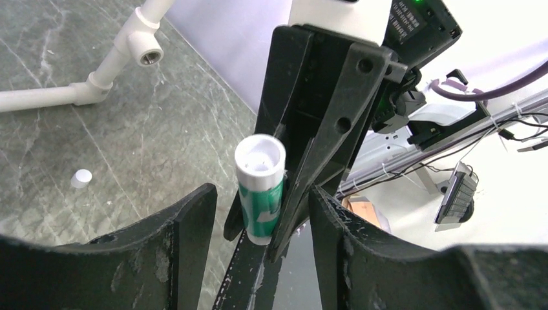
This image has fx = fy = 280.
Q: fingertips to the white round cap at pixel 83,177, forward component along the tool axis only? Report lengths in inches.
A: around 5.1 in
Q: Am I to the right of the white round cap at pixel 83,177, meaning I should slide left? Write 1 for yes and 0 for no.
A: 1
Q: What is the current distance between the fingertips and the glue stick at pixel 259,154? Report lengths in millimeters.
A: around 46 mm
